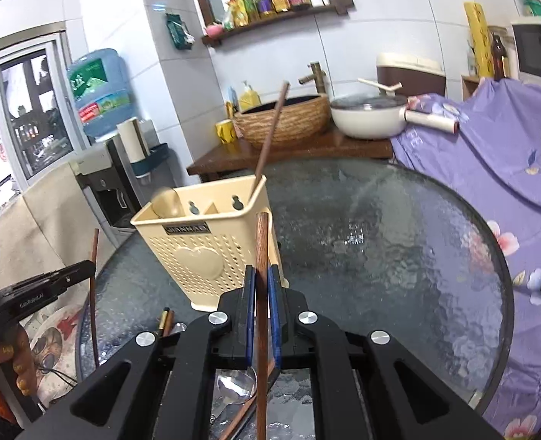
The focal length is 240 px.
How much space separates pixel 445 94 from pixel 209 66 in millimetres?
1150

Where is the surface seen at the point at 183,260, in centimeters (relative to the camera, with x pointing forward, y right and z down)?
(24.0, -9.3, 4.4)

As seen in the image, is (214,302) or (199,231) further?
(214,302)

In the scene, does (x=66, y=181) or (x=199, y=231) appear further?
(x=66, y=181)

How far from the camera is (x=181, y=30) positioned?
738 millimetres

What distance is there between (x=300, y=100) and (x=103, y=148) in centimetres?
86.9

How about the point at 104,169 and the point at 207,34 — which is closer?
the point at 104,169

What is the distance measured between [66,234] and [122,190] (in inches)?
16.00

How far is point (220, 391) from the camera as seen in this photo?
196 mm

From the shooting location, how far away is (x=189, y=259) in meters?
0.237

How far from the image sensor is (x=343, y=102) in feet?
2.303

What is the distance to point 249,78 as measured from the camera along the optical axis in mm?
1063

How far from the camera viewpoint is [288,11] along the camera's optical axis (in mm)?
732

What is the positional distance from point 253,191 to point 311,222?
0.708 ft

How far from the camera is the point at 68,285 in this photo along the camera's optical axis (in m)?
0.156

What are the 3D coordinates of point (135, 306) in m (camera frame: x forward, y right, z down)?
(0.333, -0.227, 0.150)

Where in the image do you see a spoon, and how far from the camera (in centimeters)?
[166, 202], 27.5 centimeters

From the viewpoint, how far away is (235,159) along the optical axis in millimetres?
850
